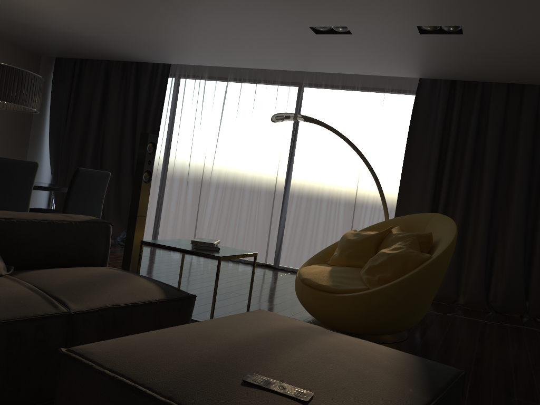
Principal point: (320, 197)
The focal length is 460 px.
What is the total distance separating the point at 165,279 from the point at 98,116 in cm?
340

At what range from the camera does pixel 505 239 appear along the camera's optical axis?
5.09 meters

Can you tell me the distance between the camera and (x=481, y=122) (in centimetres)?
524

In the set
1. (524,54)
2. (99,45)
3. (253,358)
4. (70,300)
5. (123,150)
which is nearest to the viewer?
(253,358)

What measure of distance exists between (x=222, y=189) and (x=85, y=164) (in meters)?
2.04

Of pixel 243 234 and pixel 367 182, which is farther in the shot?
pixel 243 234

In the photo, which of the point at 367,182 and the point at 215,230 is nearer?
the point at 367,182

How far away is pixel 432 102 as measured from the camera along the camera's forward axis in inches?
211

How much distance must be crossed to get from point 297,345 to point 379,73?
4.16m

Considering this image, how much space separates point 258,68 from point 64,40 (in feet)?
7.86

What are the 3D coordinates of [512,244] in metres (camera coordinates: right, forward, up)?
(2.07, 5.02, -0.50)

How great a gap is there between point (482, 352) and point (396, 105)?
3.28 meters

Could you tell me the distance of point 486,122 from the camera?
5.23 meters

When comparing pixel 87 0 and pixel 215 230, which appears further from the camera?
pixel 215 230

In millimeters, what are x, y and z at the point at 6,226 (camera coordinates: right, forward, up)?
(-1600, 2360, -146)

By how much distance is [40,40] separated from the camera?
5.92m

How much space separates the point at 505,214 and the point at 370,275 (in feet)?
8.09

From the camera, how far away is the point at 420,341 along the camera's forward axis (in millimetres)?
3576

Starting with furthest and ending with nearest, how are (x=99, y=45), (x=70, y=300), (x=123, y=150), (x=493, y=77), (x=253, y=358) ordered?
(x=123, y=150) → (x=99, y=45) → (x=493, y=77) → (x=70, y=300) → (x=253, y=358)

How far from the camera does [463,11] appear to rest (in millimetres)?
3429

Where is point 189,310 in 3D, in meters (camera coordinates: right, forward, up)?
(-0.68, 2.39, -0.58)

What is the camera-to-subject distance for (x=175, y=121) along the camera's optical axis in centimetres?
661

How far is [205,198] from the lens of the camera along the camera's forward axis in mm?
6464
